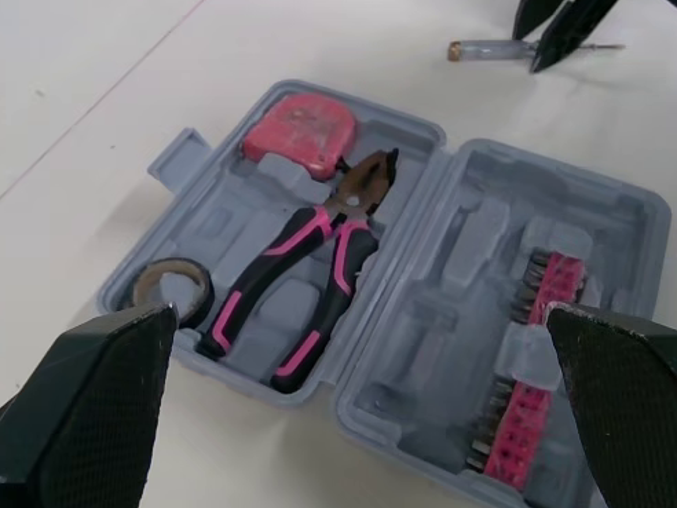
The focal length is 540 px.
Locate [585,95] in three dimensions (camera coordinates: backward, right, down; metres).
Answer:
(-0.390, 0.171, -0.110)

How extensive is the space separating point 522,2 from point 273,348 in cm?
31.9

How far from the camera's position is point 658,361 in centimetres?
7.2

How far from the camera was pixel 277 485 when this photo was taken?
22.9 centimetres

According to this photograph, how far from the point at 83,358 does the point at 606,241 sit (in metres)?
0.295

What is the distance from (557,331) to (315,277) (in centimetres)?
19.1

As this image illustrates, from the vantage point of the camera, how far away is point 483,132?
1.204ft

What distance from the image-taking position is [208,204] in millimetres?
313

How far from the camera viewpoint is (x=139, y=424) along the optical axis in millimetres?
78

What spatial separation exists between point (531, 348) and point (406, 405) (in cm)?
6.5

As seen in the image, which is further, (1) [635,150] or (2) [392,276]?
(1) [635,150]

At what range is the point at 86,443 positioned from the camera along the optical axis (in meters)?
0.062

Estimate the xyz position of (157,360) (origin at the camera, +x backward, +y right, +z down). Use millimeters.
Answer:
(-87, -30, 17)

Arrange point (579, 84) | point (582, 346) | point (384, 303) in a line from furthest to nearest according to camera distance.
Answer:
1. point (579, 84)
2. point (384, 303)
3. point (582, 346)

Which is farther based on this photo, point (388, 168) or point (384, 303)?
point (388, 168)

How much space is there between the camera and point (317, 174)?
325mm

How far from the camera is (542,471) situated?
22.8 cm

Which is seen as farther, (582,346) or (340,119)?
(340,119)

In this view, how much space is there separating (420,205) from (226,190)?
0.369 feet

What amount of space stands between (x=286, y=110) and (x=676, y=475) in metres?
0.314

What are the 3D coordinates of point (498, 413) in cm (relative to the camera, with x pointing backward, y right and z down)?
(-24.0, 7.0, 7.0)

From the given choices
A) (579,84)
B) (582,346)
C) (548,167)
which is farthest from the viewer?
(579,84)

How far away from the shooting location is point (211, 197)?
0.316 m
